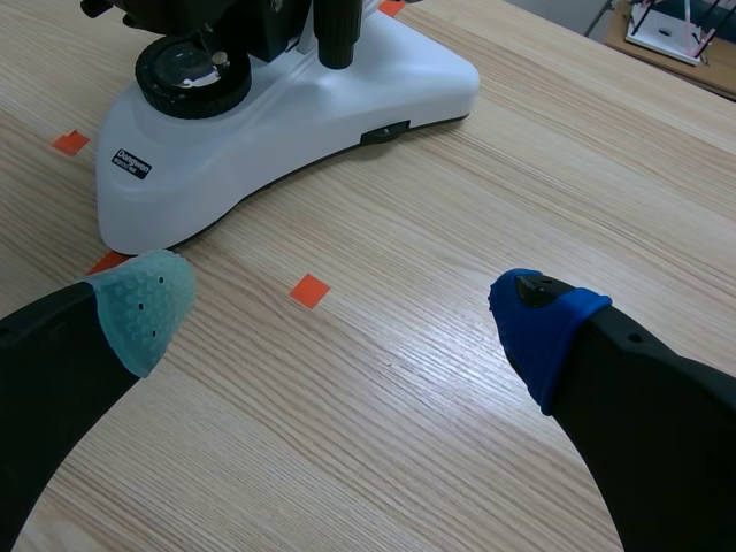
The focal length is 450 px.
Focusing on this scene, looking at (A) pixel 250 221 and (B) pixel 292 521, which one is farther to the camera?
(A) pixel 250 221

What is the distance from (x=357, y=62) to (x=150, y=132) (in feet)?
0.485

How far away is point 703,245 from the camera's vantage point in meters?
0.348

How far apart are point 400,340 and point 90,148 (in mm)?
267

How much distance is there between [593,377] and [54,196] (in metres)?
0.353

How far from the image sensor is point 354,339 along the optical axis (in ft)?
0.935

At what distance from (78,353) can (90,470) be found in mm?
198

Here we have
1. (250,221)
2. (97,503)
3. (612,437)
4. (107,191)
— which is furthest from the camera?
(250,221)

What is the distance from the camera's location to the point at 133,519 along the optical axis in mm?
228

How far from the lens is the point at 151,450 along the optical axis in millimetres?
244

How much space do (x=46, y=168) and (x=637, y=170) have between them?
0.460 metres

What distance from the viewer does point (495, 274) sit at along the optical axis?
31.7 cm

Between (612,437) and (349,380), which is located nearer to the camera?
(612,437)

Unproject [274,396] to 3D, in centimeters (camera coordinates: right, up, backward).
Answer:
(-5.9, -7.2, -26.4)

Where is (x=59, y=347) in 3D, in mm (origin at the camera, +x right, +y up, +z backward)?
(-59, -14, -82)

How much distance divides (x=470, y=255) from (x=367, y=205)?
0.274 ft

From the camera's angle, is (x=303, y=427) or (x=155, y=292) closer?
(x=155, y=292)

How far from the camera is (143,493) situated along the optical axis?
0.234 meters

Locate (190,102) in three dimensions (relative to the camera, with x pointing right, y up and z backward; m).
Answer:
(-0.104, 0.096, -0.251)

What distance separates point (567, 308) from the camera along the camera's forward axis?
9.0 cm

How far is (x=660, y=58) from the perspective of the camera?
0.931 m

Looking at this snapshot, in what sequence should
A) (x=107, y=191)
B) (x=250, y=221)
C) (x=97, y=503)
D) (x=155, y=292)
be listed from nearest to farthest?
(x=155, y=292) < (x=97, y=503) < (x=107, y=191) < (x=250, y=221)

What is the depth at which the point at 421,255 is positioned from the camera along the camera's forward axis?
317 millimetres
